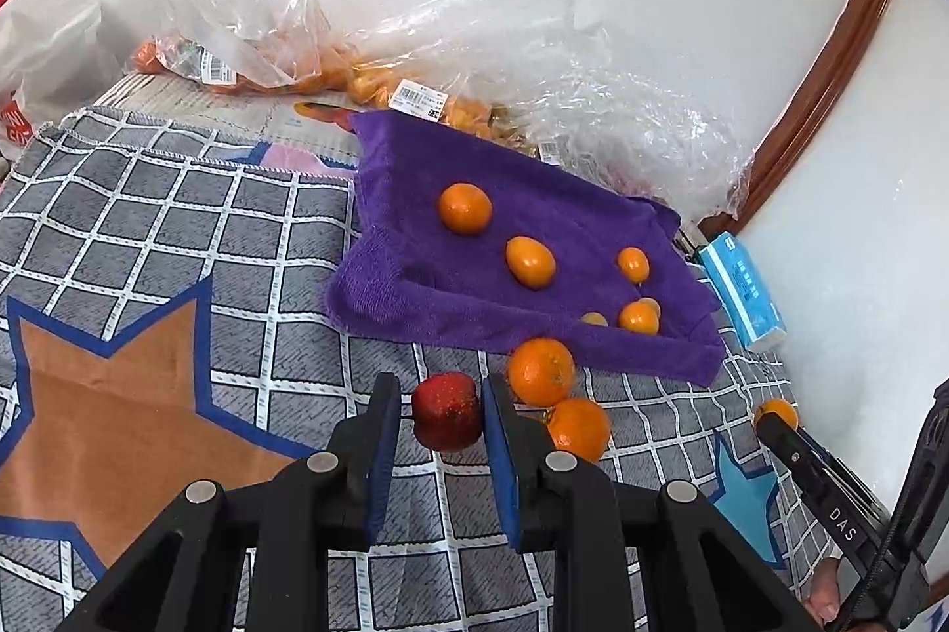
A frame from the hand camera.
would the red fruit at pixel 447,417 be more than 0.037 m across
True or false? -> false
Can you estimate how far the purple towel at pixel 411,281 is from the red fruit at pixel 447,417? Answer in a sentence. -> In the real scene, the red fruit at pixel 447,417 and the purple towel at pixel 411,281 are separated by 0.109 m, point to point.
Could you estimate how far the purple towel at pixel 411,281 is from the camera? Answer in a sentence. -> The range from the camera to the purple towel at pixel 411,281 is 0.206 m.
